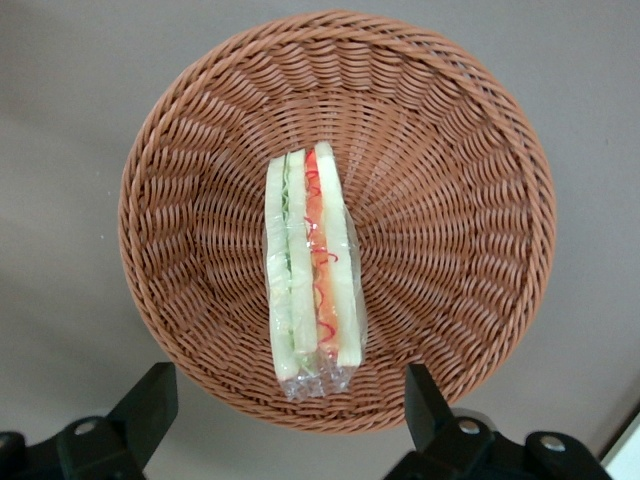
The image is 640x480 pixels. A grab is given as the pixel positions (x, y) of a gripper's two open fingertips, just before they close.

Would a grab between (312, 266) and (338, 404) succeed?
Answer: No

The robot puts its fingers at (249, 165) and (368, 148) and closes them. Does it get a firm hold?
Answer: No

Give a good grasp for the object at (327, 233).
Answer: [[258, 318], [374, 280]]

